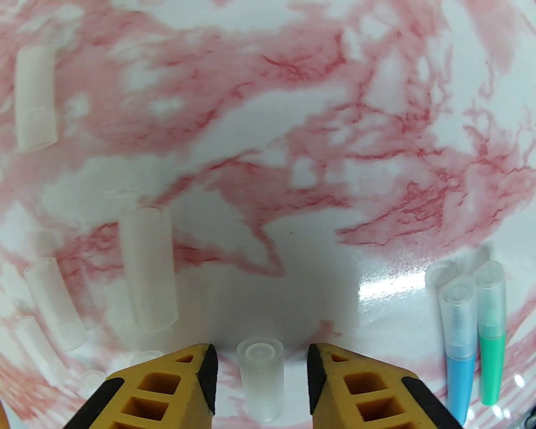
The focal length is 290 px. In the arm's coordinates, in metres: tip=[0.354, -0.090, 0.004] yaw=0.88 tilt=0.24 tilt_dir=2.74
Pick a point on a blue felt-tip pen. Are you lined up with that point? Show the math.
Blue felt-tip pen: pixel (458, 377)
Going straight down, the gripper lands at: (246, 346)
Gap right in the picture ≈ 0.097 m
Gap up in the picture ≈ -0.026 m
Picture right, in the arm's axes = (cos(yaw), sin(yaw)) = (cos(0.88), sin(0.88)) = (0.637, 0.771)
Picture up, in the arm's axes = (-sin(yaw), cos(yaw)) = (-0.771, 0.637)
Move = gap right × picture right + gap up × picture up = 0.097 × (0.637, 0.771) + (-0.026) × (-0.771, 0.637) = (0.082, 0.058) m
Goal = tip + move = (0.354, -0.090) + (0.082, 0.058) = (0.436, -0.032) m
Length of the move = √(0.082² + 0.058²) = 0.100 m
Lined up (within 0.02 m)? 0.100 ≥ 0.02, so no
